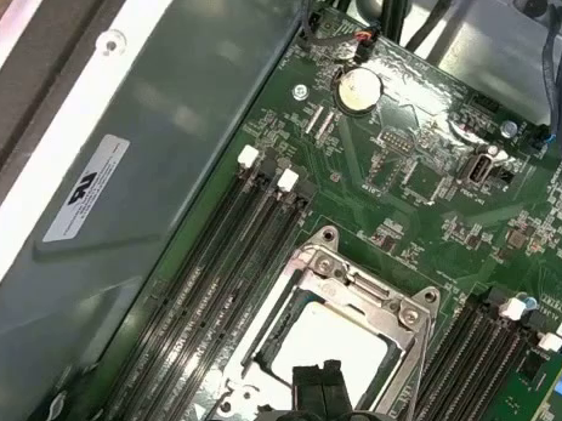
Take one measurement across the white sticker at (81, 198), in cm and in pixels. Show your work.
Actual size ≈ 3.0 cm
Edges: (55, 242), (119, 137)
Apparent size = √((119 − 55)² + (242 − 137)²) = 123 px
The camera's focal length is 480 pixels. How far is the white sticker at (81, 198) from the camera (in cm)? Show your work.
Depth = focal length × actual size / apparent size = 480 × 3.0 / 123 = 11.7 cm
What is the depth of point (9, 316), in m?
0.116
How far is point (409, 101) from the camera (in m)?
0.229
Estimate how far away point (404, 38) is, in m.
0.247
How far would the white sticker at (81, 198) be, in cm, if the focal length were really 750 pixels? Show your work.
Depth = focal length × actual size / apparent size = 750 × 3.0 / 123 = 18.3 cm
